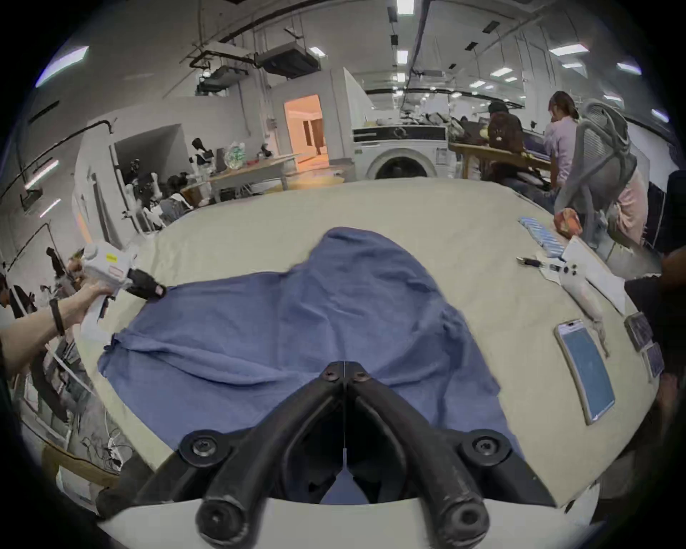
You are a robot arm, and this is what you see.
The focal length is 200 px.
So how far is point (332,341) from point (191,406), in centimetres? That's roughly 19.2 centimetres.
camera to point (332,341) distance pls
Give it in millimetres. Its depth is about 221 millimetres.
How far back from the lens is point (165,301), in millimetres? It's 327 millimetres away.
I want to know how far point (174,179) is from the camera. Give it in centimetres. About 314.6 centimetres from the camera.
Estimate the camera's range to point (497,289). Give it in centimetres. Estimated at 24.9 centimetres.
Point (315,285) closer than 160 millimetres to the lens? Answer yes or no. no
